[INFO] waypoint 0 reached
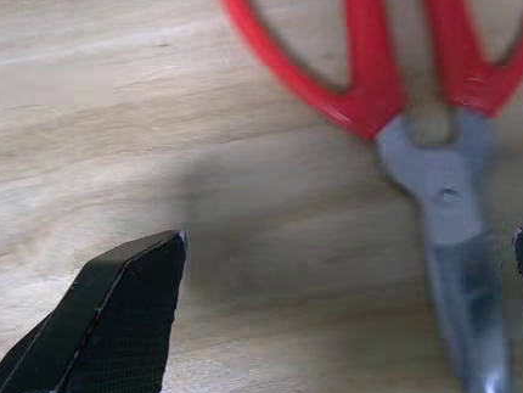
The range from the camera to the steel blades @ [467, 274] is one hundred six millimetres.
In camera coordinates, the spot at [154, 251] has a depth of eighty-eight millimetres.
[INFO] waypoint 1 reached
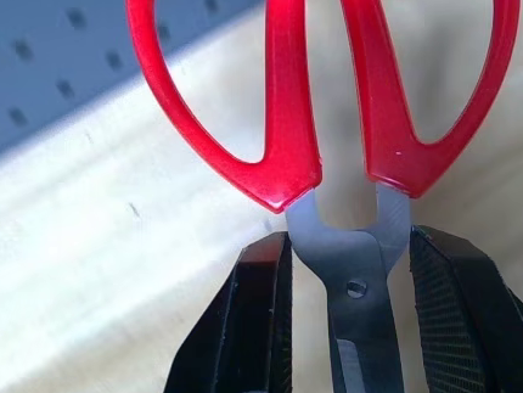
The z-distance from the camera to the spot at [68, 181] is two hundred eighteen millimetres.
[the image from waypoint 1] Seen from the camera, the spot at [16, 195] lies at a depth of two hundred twenty-five millimetres.
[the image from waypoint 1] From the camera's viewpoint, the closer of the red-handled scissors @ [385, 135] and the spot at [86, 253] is the red-handled scissors @ [385, 135].
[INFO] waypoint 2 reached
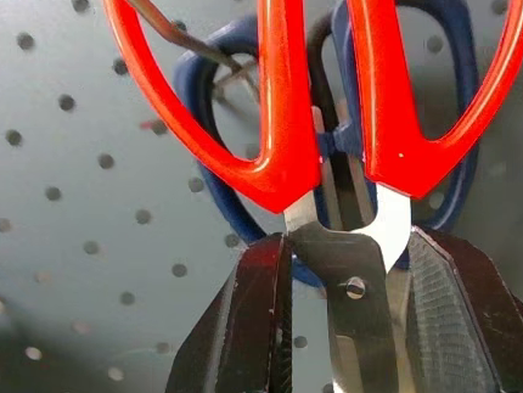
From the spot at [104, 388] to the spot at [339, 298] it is one hundred fifty-nine millimetres.
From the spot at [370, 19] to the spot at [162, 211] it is one hundred thirty-three millimetres.
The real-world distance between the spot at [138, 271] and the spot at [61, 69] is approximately eighty-five millimetres.
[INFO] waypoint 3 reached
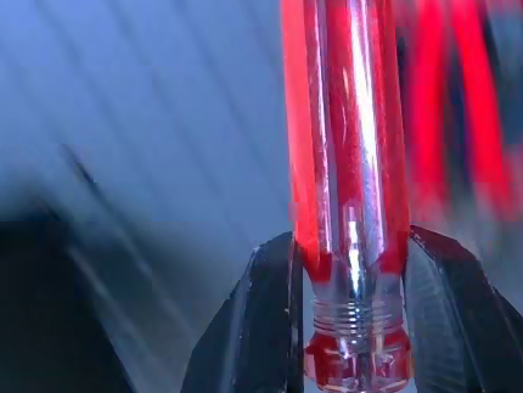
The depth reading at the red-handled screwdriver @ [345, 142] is ninety-four millimetres.
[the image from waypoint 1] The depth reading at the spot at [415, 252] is ninety-two millimetres.
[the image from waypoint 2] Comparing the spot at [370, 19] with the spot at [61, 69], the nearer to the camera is the spot at [370, 19].
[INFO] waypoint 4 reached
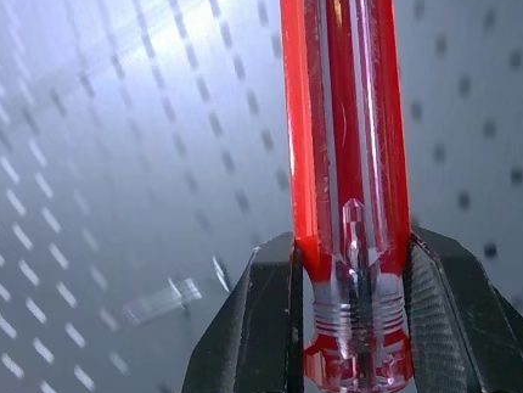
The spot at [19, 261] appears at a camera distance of two hundred eighty-one millimetres.
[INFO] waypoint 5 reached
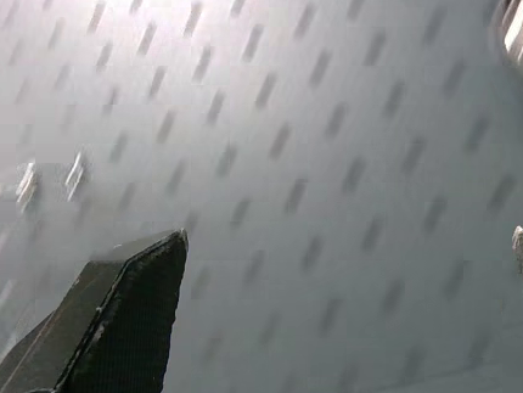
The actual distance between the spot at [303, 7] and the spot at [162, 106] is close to seventy-eight millimetres.
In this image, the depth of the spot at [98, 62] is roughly two hundred forty-eight millimetres.
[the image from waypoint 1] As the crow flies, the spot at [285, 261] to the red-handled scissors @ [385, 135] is thirty millimetres.
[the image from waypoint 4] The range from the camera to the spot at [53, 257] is two hundred seventy millimetres.
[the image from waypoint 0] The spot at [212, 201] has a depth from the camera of one hundred twenty-one millimetres.
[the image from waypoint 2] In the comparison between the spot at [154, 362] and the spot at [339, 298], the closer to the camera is the spot at [339, 298].
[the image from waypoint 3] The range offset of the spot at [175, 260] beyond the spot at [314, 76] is one hundred ninety-four millimetres.
